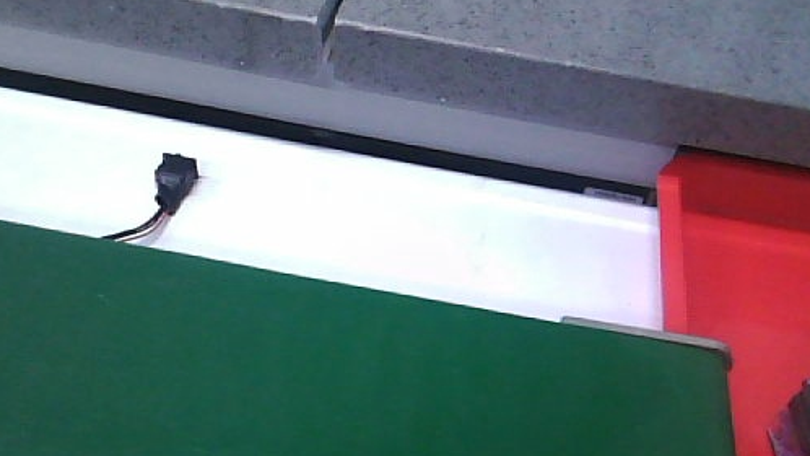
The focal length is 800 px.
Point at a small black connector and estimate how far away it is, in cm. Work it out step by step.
Location: (176, 173)
Opposite edges: (159, 204), (186, 157)
Span in pixels = sqrt((186 - 159)^2 + (204 - 157)^2) = 54 px
Actual span: about 3.5 cm
Distance from the camera = focal length * actual span / span in pixels = 800 * 3.5 / 54 = 51.9 cm
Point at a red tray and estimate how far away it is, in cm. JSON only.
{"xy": [788, 261], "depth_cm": 50.5}
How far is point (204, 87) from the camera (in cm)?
52.4
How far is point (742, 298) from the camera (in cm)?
48.2
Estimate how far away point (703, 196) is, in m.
0.509
